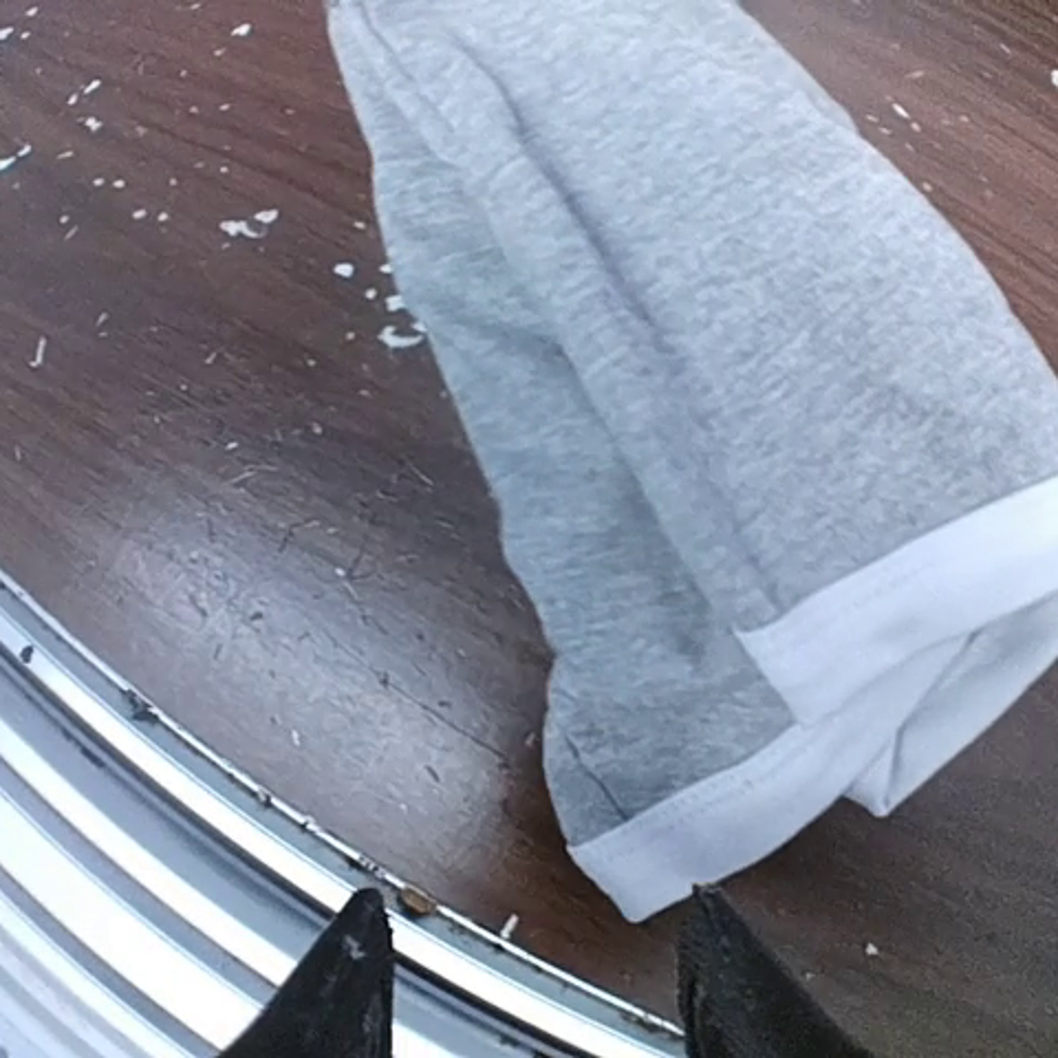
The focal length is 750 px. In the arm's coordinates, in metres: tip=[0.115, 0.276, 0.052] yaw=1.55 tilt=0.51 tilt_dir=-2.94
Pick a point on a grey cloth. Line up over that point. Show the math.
Grey cloth: at (732, 369)
Where the gripper would land: (563, 834)
Offset right in the image: about 0.031 m
Offset up in the image: about 0.082 m
Image right, in the arm's axes = (cos(yaw), sin(yaw)) = (cos(1.55), sin(1.55)) = (0.021, 1.000)
Image up, in the arm's axes = (-sin(yaw), cos(yaw)) = (-1.000, 0.021)
Move = offset right * image right + offset up * image up = 0.031 * (0.021, 1.000) + 0.082 * (-1.000, 0.021) = (-0.081, 0.033) m
New position = tip + move = (0.115, 0.276) + (-0.081, 0.033) = (0.034, 0.309) m
Distance to move = sqrt((-0.081)^2 + 0.033^2) = 0.087 m
Lined up before moving (within 0.02 m)? 0.087 >= 0.02, so no
